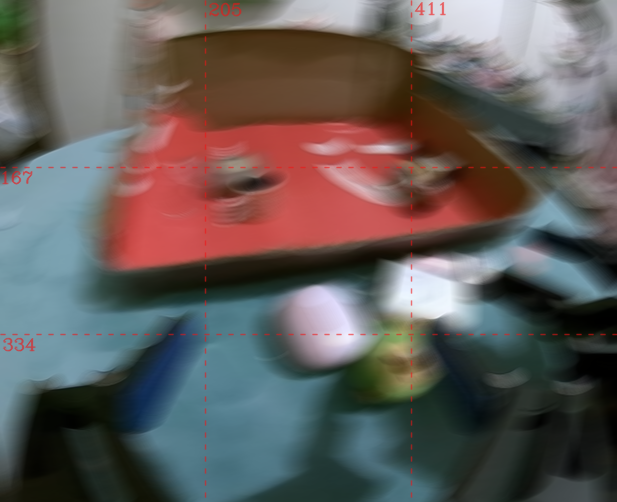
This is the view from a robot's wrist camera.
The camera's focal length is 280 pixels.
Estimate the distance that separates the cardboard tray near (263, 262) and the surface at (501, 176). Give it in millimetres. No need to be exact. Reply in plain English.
Around 264 millimeters.

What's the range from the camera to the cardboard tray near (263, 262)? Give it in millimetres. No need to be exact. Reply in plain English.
Estimated at 153 millimeters.

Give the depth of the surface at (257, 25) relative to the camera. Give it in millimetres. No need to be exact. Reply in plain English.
960 millimeters, roughly.

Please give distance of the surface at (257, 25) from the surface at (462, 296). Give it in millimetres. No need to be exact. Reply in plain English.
Around 1387 millimeters, point to point.

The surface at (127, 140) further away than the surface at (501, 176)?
Nope

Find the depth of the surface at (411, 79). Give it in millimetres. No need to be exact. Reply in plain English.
Estimated at 340 millimeters.

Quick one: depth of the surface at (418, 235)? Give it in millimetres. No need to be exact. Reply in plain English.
Approximately 168 millimeters.

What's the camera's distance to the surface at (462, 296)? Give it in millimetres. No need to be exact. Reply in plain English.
Maybe 160 millimeters.

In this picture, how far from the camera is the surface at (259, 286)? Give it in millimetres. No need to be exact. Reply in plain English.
It's roughly 180 millimeters from the lens.

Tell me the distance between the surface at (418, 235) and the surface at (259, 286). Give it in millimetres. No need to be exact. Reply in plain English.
Estimated: 109 millimeters.

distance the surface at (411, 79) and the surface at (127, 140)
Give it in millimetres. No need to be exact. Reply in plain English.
Just about 385 millimeters.

